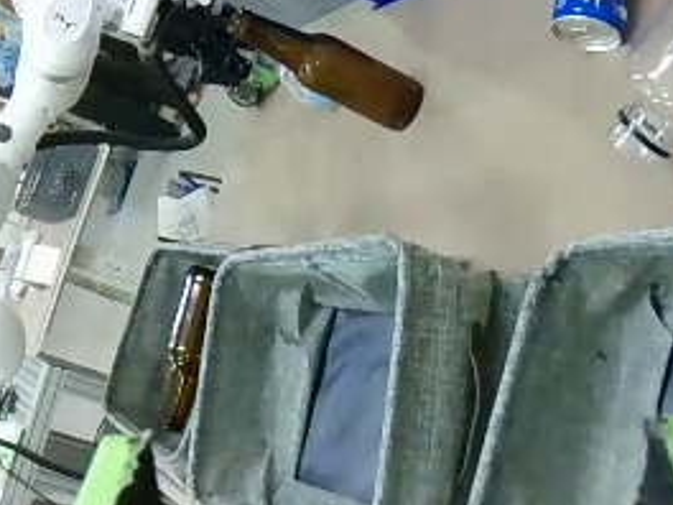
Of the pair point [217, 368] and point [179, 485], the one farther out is point [179, 485].
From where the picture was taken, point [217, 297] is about 802 mm away.
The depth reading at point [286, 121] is 1119 mm.
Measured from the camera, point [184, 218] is 3464 mm away.
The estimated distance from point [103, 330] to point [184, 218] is 527 mm.
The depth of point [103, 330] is 3339 mm.
